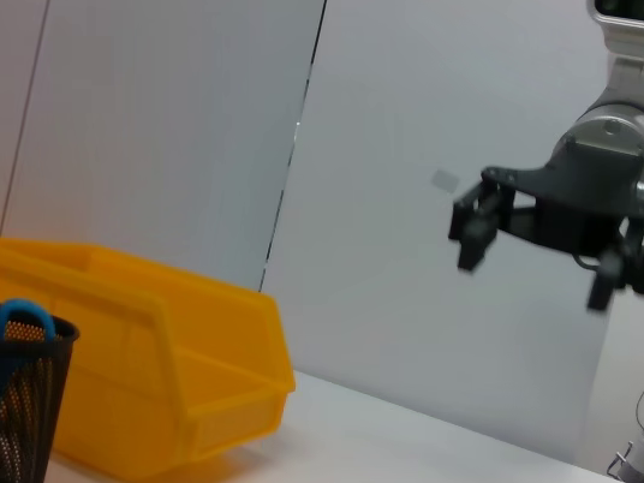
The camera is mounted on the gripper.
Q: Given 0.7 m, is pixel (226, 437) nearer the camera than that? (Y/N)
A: Y.
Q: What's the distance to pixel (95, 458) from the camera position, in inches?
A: Around 18.3 in.
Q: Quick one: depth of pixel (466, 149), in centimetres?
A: Around 82.9 cm.
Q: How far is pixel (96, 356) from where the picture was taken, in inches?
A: Around 18.2 in.
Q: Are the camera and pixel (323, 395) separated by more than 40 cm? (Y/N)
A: Y.
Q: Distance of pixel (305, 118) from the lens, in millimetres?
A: Around 898 mm.
